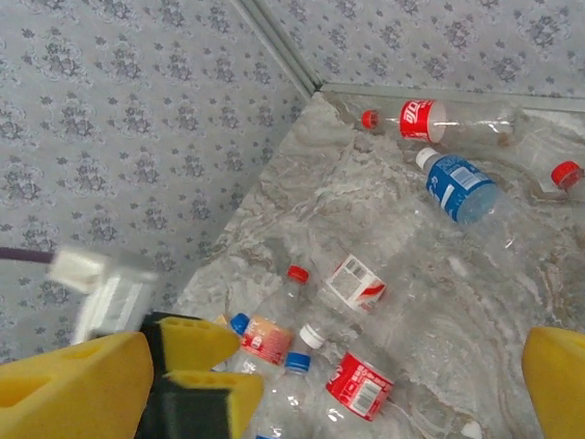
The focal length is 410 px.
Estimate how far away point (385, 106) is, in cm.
71.5
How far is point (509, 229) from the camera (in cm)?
49.1
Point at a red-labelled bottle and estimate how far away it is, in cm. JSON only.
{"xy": [359, 384], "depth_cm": 41.9}
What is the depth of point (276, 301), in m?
0.61
